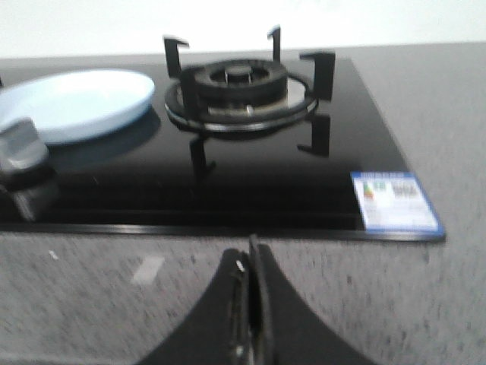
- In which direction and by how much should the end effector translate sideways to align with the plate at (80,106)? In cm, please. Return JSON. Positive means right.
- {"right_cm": -19.7}
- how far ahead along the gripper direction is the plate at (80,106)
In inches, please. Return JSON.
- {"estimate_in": 13.8}
